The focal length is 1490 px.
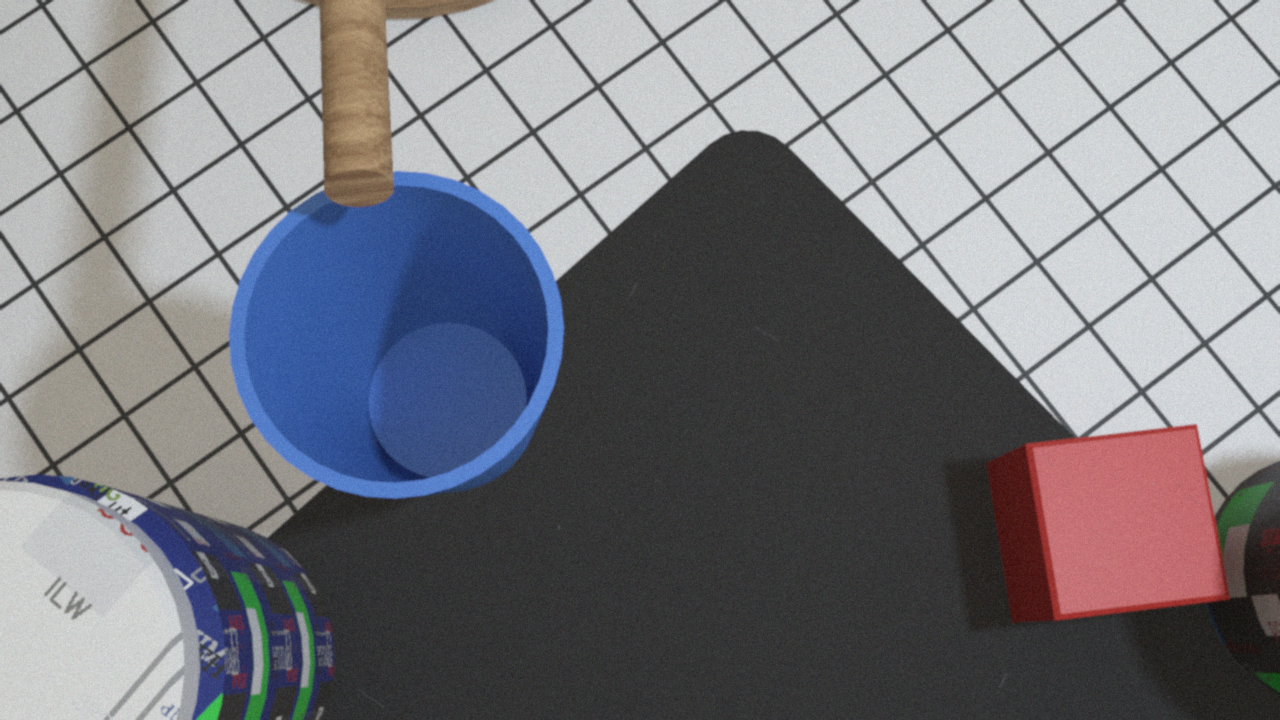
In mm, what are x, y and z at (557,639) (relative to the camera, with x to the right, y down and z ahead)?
(-24, 82, 437)

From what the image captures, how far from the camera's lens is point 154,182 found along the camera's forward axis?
0.462 m

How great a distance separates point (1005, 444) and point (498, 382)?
0.163 metres

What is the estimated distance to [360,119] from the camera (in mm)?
281

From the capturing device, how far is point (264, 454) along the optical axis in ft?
1.467

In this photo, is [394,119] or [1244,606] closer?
[1244,606]

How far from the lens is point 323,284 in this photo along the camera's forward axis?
32.5 centimetres

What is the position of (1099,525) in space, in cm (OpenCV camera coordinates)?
(12.2, 4.4, 39.8)

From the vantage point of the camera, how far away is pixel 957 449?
0.449 meters

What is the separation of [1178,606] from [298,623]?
0.831 ft

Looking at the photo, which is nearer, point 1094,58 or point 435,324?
point 435,324

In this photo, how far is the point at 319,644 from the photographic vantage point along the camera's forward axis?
0.410 metres

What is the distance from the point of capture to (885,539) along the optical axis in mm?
444

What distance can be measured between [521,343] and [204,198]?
0.155 metres

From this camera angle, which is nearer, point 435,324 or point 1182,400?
point 435,324

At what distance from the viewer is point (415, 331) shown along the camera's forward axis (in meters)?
0.381

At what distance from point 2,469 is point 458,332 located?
6.39 inches

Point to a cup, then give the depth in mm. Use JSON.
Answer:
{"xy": [398, 339], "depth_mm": 380}
